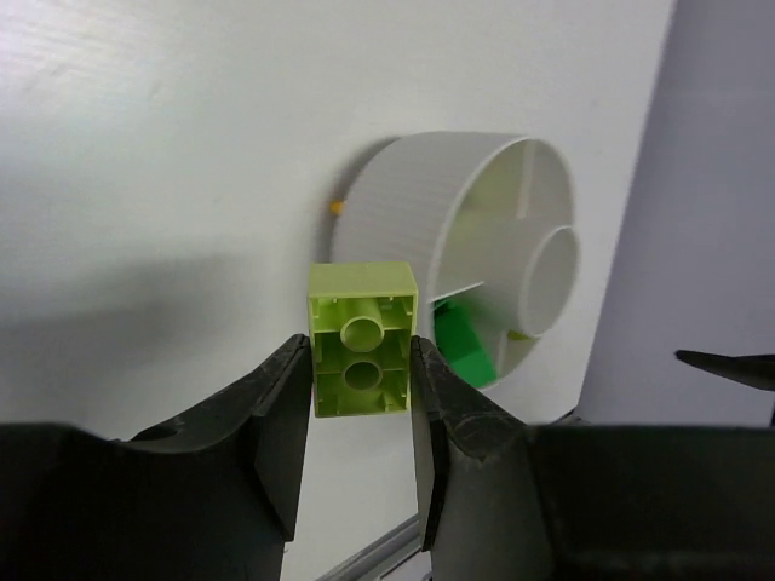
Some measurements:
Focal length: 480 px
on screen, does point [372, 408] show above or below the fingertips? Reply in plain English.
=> In the picture, point [372, 408] is below the fingertips.
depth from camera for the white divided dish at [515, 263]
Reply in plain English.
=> About 24.6 cm from the camera.
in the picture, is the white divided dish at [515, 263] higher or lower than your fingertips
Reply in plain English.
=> The white divided dish at [515, 263] is higher in the picture.
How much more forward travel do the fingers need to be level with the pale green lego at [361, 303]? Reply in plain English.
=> 0.6 cm ahead.
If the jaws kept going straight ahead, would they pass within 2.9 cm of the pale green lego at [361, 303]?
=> yes
